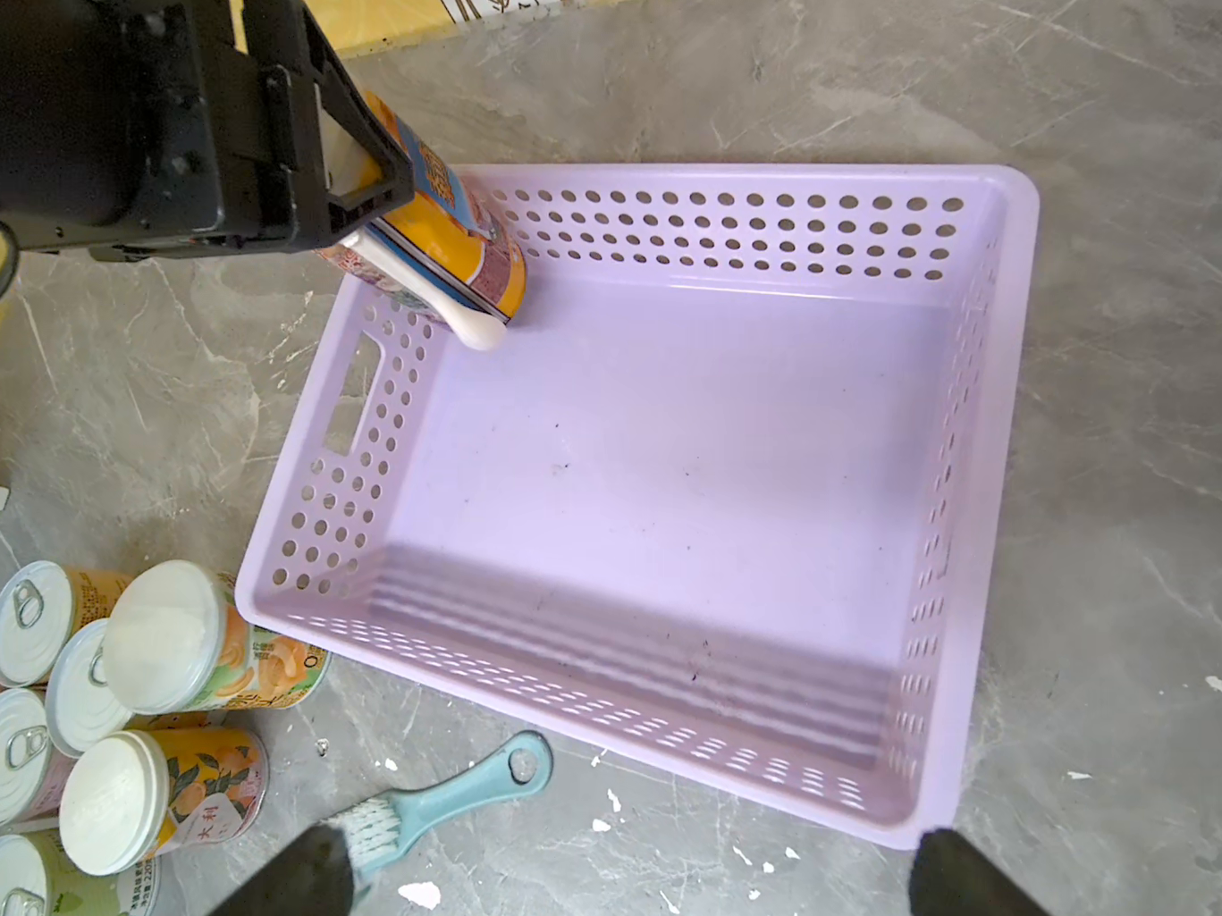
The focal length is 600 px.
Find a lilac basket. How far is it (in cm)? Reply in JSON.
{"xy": [644, 525], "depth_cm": 34.6}
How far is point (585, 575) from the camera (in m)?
0.35
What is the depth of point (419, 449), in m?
0.41
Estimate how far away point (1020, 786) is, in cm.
26.9
